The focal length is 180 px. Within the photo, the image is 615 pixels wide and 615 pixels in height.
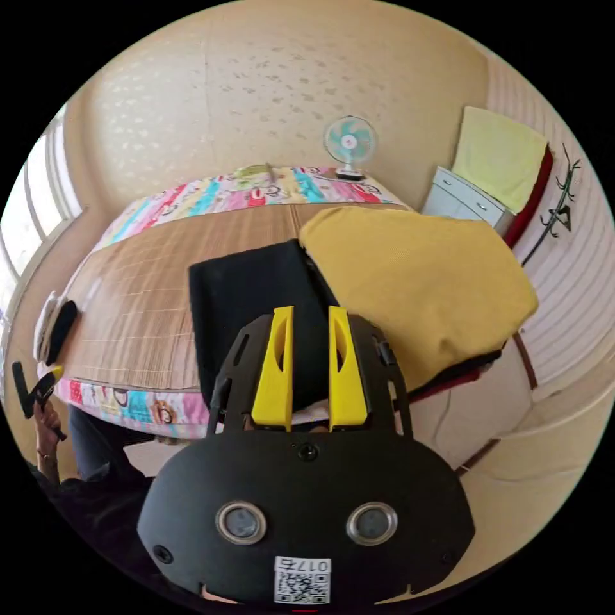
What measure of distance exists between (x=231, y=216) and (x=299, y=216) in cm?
34.7

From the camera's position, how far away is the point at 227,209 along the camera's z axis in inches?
33.58

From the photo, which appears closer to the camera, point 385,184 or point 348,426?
point 348,426

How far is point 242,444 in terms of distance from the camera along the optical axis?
0.149 ft

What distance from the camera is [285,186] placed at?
3.407 ft

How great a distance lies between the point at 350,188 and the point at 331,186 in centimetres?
13.2

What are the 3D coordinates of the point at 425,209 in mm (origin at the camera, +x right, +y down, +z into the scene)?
(1229, -1049, 1406)

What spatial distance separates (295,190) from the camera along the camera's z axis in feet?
3.282

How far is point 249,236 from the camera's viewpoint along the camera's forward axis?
2.287ft

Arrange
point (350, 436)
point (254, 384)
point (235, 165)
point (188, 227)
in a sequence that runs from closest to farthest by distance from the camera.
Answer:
point (350, 436) → point (254, 384) → point (188, 227) → point (235, 165)

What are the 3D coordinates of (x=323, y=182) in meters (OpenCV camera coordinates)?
(0.137, -0.929, 1.094)

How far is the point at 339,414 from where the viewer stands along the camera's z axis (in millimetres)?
61

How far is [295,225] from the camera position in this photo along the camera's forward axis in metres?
0.754

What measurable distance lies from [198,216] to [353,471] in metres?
1.131

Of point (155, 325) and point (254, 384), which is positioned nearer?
point (254, 384)

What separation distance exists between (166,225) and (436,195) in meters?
2.160

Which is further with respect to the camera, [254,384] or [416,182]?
[416,182]

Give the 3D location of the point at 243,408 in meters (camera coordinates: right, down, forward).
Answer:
(-0.023, 0.037, 0.062)

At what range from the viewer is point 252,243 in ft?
2.190

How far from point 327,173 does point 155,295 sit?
4.854ft

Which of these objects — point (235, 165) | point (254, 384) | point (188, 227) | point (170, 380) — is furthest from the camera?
point (235, 165)

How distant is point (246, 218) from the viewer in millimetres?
782

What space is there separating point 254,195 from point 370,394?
3.974 ft
